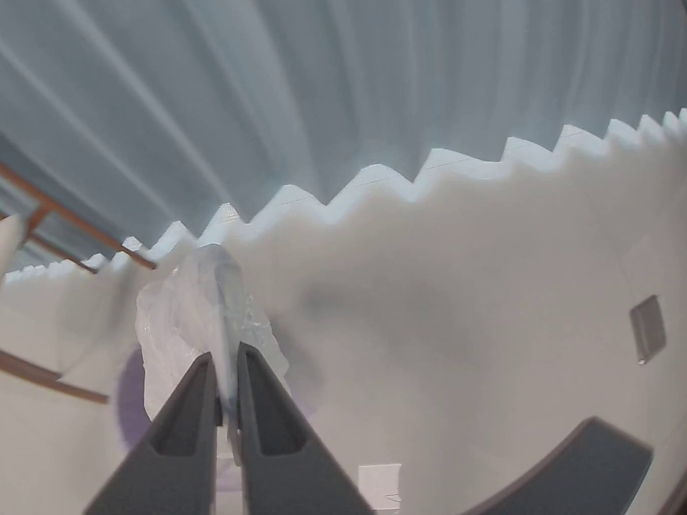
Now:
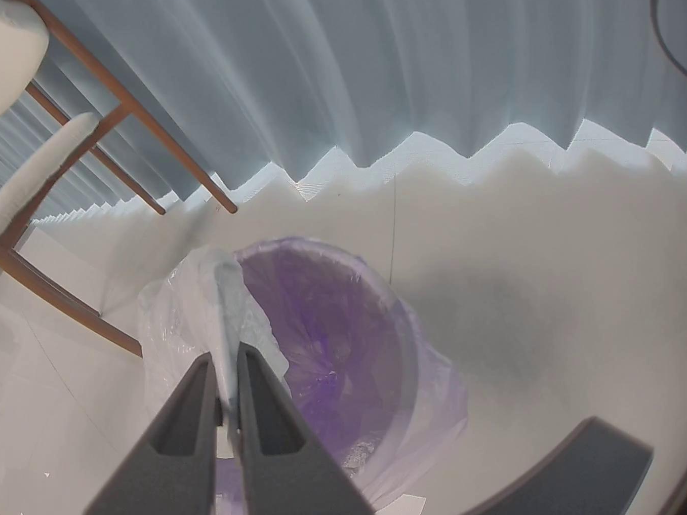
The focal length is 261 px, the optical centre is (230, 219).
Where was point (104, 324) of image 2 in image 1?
[64, 385]
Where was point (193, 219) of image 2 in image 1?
[123, 274]
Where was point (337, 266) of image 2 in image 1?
hidden
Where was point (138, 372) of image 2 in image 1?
[104, 417]
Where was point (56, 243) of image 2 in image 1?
[1, 306]
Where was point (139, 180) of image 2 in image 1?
[66, 247]
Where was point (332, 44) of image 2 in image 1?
[198, 147]
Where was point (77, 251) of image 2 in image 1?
[21, 316]
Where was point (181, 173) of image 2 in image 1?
[103, 238]
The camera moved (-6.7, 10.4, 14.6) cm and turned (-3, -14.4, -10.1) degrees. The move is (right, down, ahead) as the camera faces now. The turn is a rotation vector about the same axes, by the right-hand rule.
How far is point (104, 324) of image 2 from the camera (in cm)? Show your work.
Match in image 1: (64, 385)
Lens distortion: too large to triangulate
Estimated depth ≈ 42.5 cm
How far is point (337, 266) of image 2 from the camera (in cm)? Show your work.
Match in image 1: hidden, so can't triangulate
Estimated depth ≈ 19.6 cm
